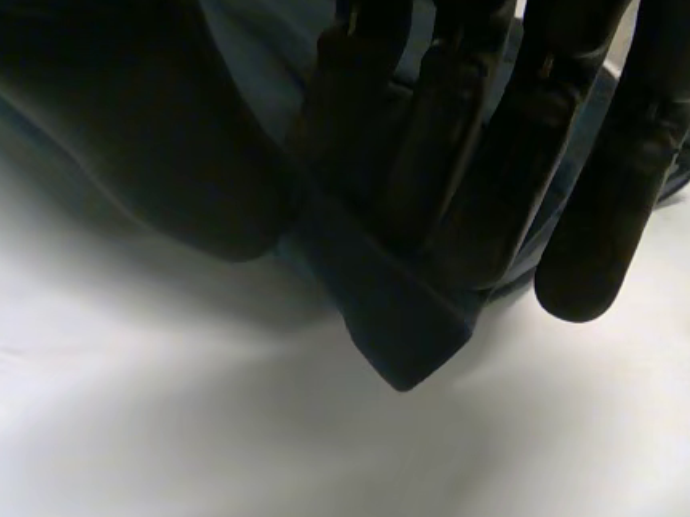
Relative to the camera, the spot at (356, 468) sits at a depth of 6.2 in.
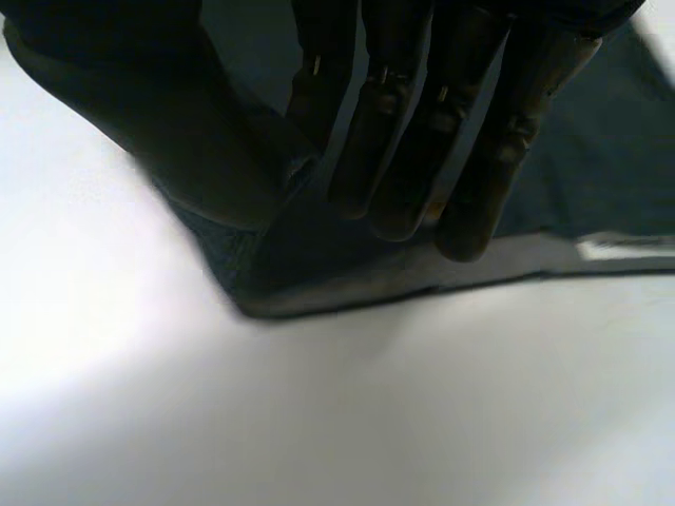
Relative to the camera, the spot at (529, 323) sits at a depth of 8.0 in.
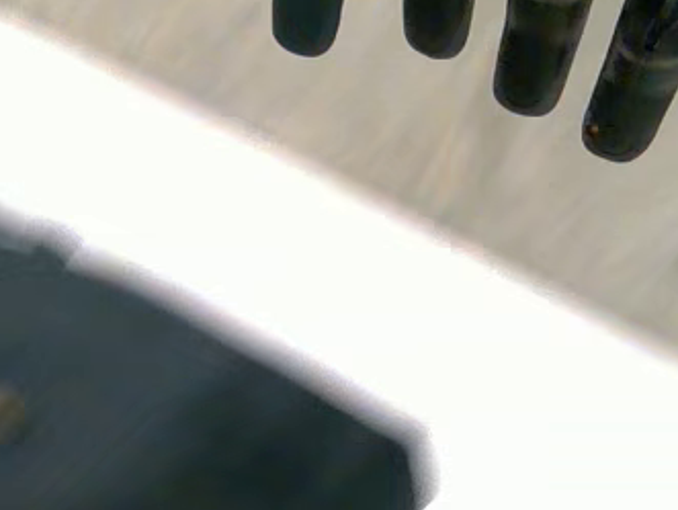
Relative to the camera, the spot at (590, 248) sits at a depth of 24.8 in.
